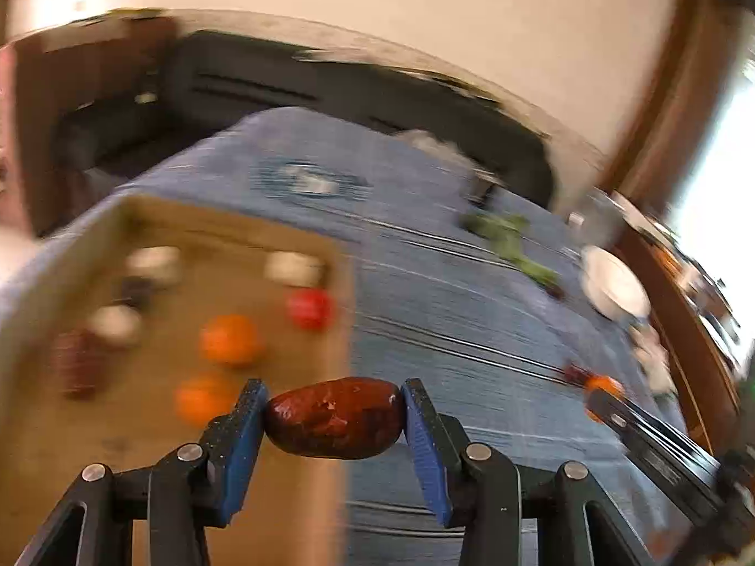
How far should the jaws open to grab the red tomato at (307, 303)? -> 1.2 inches
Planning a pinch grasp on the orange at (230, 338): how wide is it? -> Approximately 1.5 inches.
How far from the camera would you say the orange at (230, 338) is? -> It's about 7.7 inches away.
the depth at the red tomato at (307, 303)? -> That's 9.3 inches.
